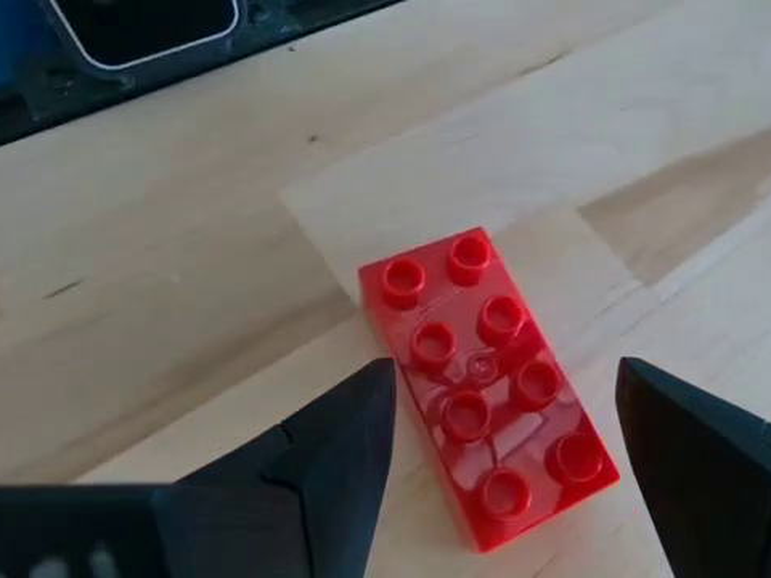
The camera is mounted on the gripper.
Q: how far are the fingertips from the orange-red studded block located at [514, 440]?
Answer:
1.3 cm.
